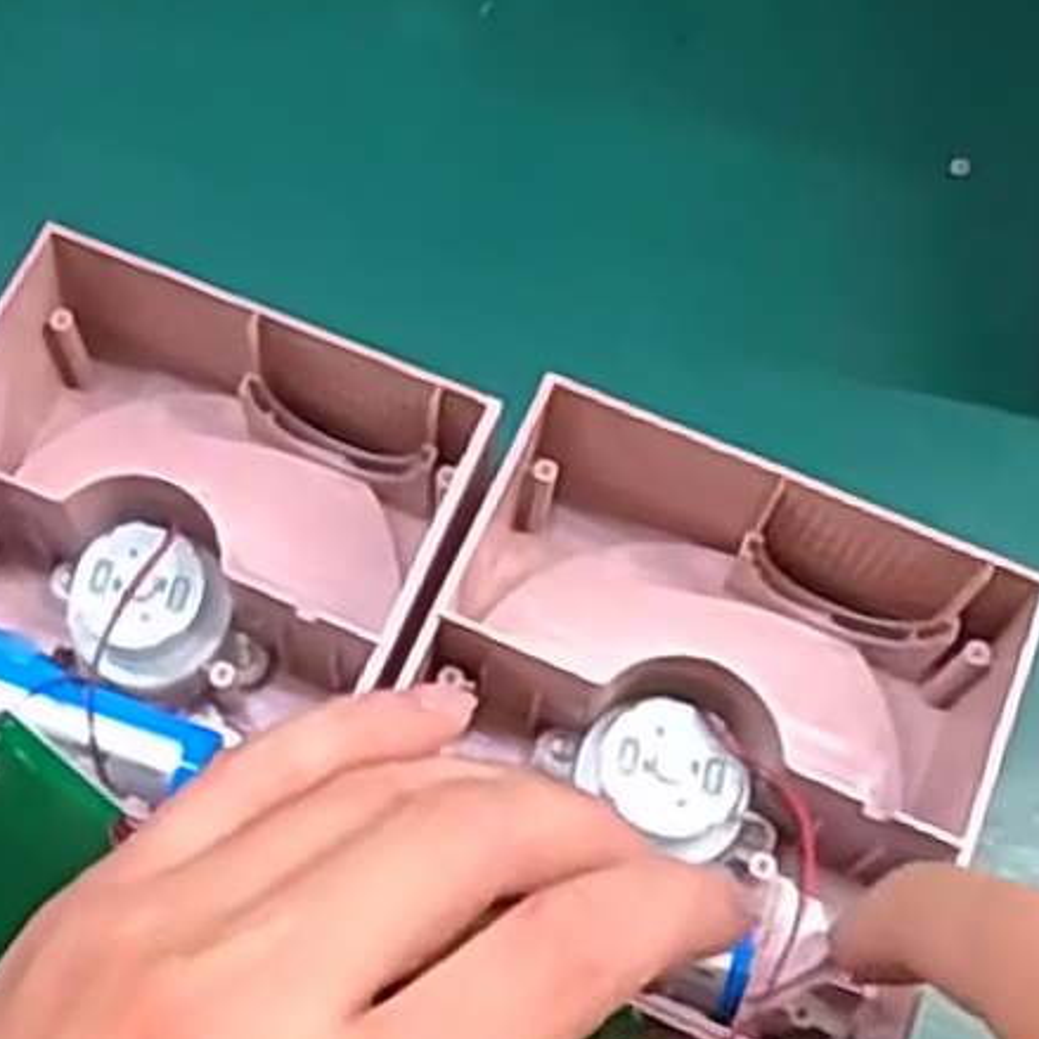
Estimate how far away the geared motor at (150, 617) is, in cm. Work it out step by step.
Endpoints: (147, 522), (149, 699)
Actual size ≈ 3.4 cm
Size in the image = √((149 − 147)² + (699 − 522)²) = 177 px
Focal length ≈ 1630 px
Depth = focal length × actual size / size in the image = 1630 × 3.4 / 177 = 31.3 cm
